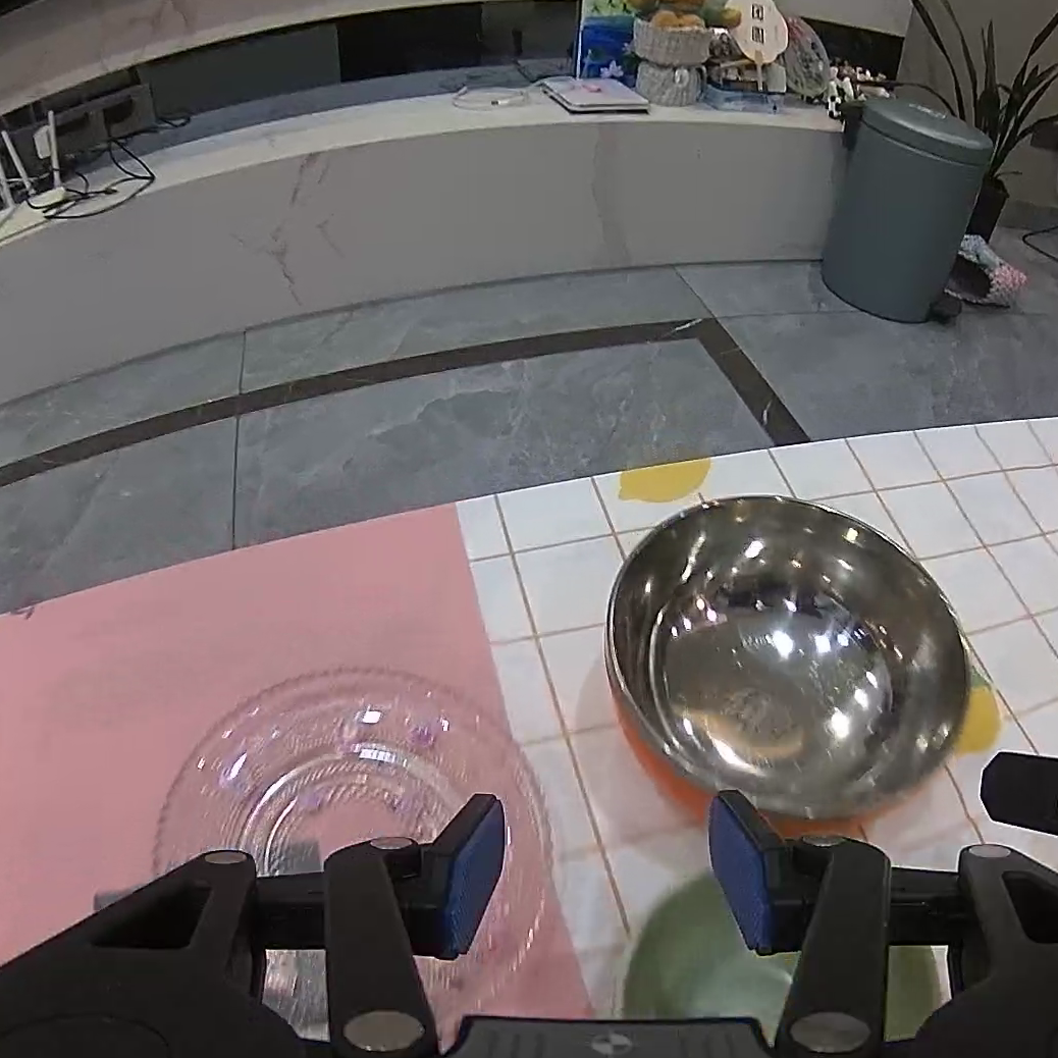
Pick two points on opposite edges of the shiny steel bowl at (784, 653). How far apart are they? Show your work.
True size ≈ 12.8 cm
Opposite edges: (611, 595), (963, 718)
Apparent size = √((963 - 611)² + (718 - 595)²) = 373 px
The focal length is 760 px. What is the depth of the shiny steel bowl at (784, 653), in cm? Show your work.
Distance from the camera = focal length · true size / apparent size = 760 · 12.8 / 373 = 26.1 cm
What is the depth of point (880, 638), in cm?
27.3
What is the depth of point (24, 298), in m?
0.906
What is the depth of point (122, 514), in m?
0.898
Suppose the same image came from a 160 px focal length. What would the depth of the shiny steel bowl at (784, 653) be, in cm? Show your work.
Distance from the camera = focal length · true size / apparent size = 160 · 12.8 / 373 = 5.5 cm
